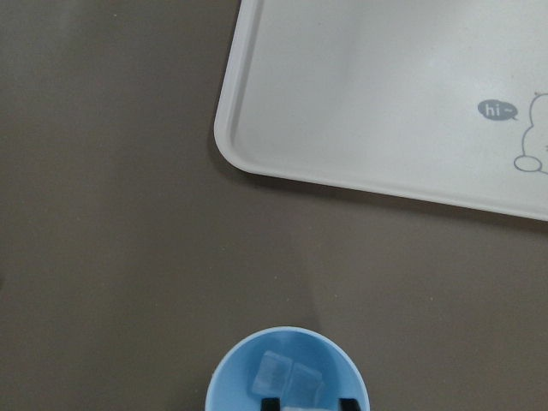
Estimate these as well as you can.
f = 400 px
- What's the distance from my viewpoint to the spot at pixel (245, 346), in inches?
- roughly 8.0 inches
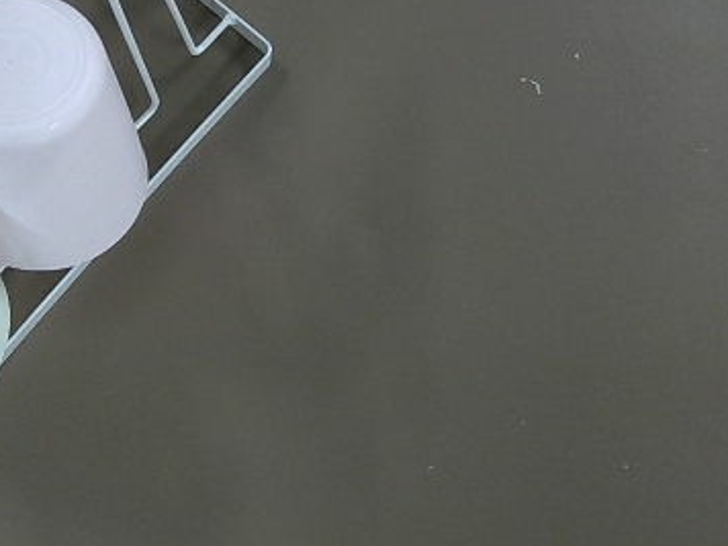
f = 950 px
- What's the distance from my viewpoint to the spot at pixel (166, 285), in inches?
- roughly 16.8 inches
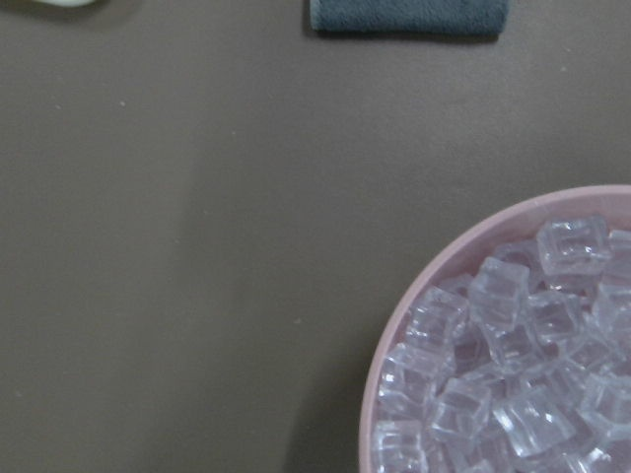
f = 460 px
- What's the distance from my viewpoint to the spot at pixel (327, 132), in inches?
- roughly 11.2 inches
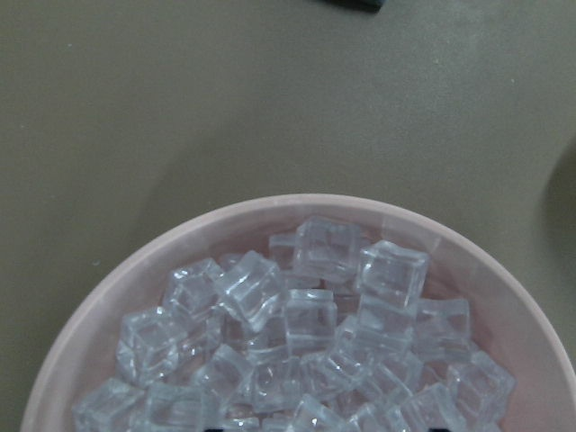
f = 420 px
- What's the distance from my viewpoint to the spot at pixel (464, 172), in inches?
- roughly 9.7 inches
